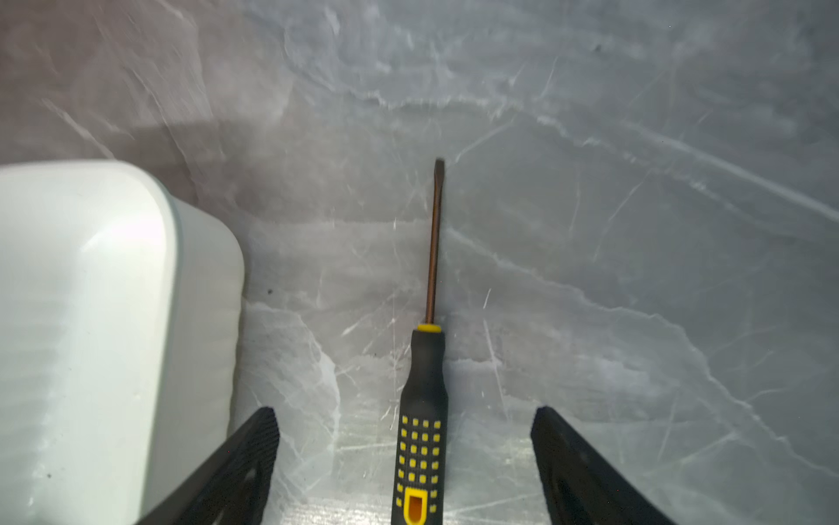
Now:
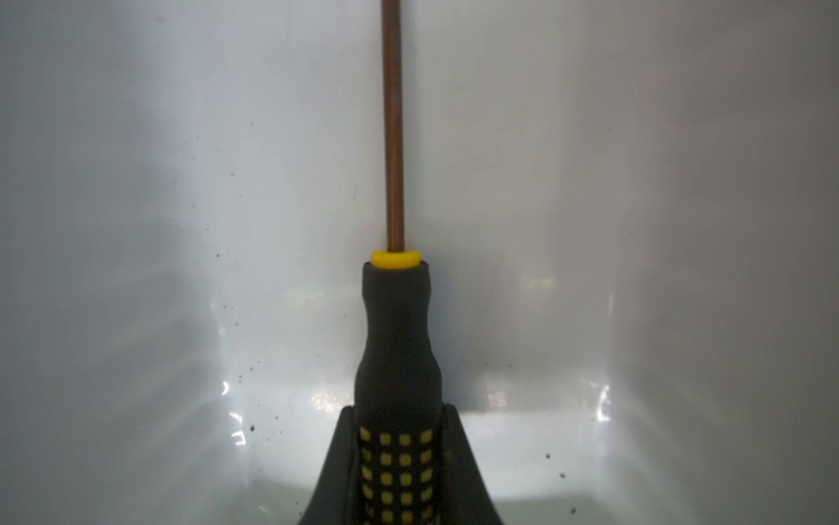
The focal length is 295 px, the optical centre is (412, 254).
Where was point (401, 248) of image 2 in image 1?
moved
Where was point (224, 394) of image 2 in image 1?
[56, 435]
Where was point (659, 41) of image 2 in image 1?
[249, 285]
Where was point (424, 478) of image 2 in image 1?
on the gripper
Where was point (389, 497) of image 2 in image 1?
on the gripper
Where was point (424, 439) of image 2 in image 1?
on the gripper
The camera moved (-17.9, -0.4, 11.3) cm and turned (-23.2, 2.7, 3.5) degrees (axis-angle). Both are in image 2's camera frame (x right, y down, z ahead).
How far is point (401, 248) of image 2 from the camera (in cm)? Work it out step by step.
In image 1: it moved, so can't triangulate
Depth by eye ≈ 8.8 cm
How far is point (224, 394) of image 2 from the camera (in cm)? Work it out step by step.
In image 1: (56, 435)
Lens distortion: small, but non-square pixels can throw off triangulation
Depth by eye ≈ 10.8 cm
